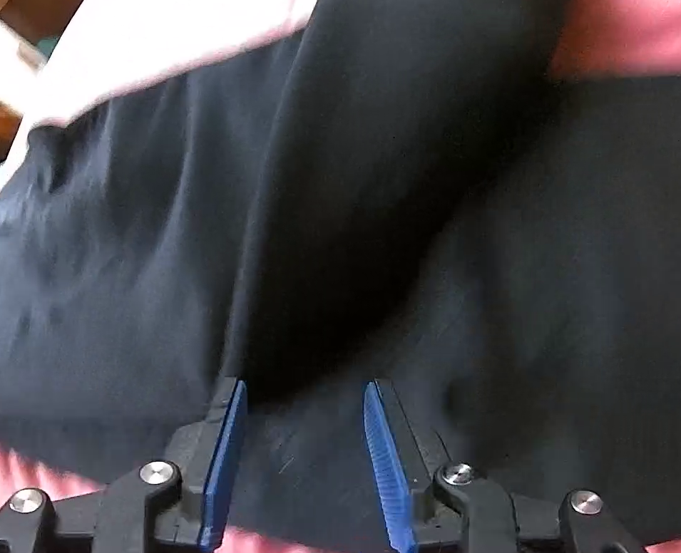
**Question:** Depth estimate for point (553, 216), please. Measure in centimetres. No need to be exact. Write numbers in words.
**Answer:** Thirteen centimetres

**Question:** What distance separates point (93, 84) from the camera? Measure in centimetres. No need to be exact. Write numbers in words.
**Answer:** Thirty-four centimetres

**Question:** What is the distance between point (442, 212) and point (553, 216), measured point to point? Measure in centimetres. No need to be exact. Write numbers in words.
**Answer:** Four centimetres

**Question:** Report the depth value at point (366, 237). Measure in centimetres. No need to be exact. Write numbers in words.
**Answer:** Fourteen centimetres

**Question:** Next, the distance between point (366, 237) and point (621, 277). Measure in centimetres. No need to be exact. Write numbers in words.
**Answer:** Eight centimetres

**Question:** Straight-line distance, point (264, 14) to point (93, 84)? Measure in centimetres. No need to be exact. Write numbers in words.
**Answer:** Twenty centimetres

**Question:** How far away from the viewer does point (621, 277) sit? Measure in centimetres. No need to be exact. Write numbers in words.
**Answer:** Eleven centimetres

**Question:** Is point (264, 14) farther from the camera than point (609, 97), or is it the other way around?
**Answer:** Point (264, 14)

